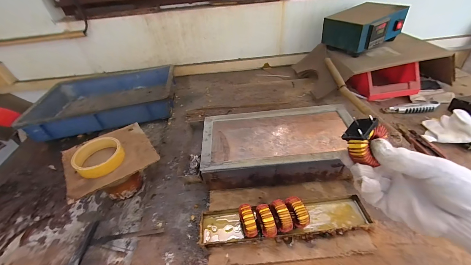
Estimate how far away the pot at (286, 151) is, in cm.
46.8
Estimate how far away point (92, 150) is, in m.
0.396
